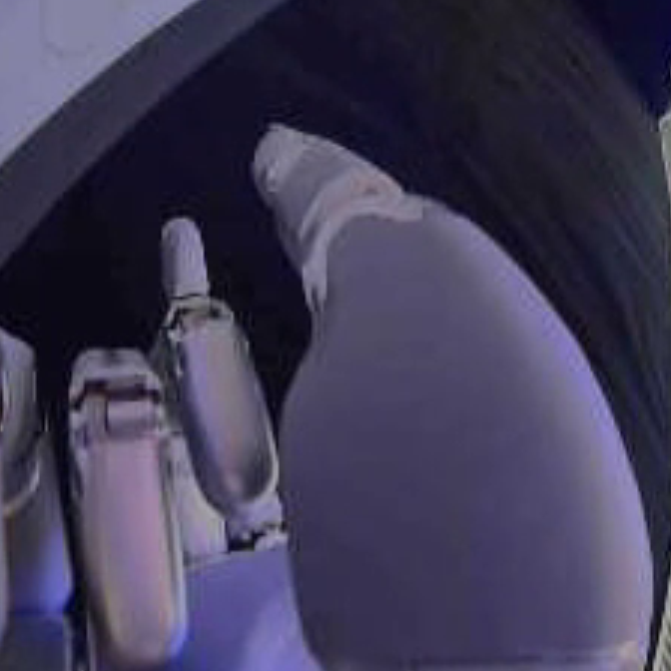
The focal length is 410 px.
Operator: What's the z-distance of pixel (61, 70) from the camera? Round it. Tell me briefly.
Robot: Pixel (61, 70) sits about 0.16 metres away.
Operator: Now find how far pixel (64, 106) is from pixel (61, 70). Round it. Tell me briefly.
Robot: Estimated: 0.03 metres.
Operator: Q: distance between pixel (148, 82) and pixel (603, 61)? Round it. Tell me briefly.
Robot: I'd say 2.26 metres.
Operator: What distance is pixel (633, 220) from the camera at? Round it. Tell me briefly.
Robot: It's about 1.51 metres away.
